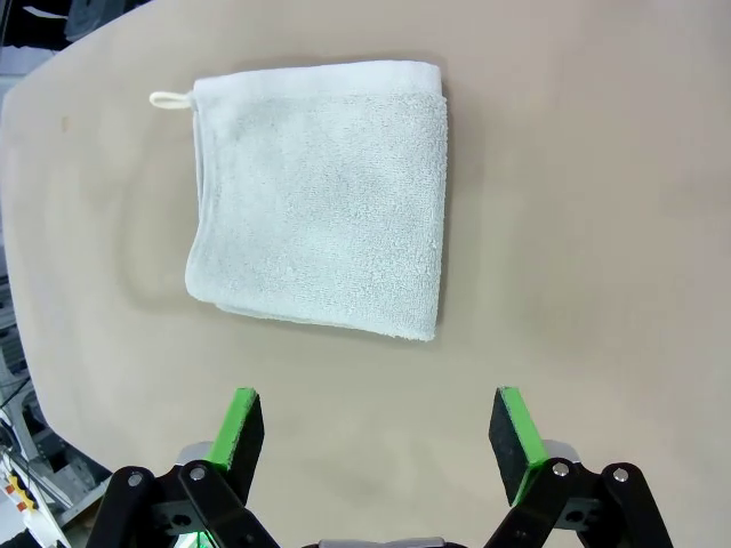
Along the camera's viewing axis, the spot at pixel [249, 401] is 13 centimetres out.
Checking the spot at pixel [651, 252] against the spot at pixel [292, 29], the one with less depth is the spot at pixel [651, 252].
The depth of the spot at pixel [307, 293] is 28 centimetres.
